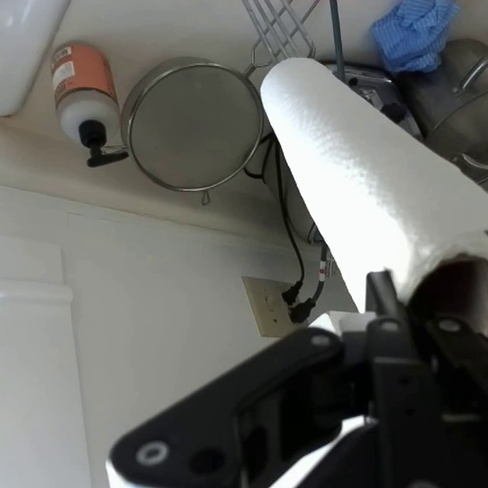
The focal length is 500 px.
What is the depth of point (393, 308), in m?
0.140
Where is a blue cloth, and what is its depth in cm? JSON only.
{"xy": [409, 32], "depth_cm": 70.7}
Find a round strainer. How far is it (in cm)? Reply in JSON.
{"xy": [192, 116], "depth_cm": 72.0}
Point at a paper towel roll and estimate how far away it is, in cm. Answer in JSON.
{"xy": [402, 212], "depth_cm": 16.1}
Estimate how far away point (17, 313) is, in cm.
52.8
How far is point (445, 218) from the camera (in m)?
0.157
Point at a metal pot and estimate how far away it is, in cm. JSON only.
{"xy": [478, 106], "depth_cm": 74.4}
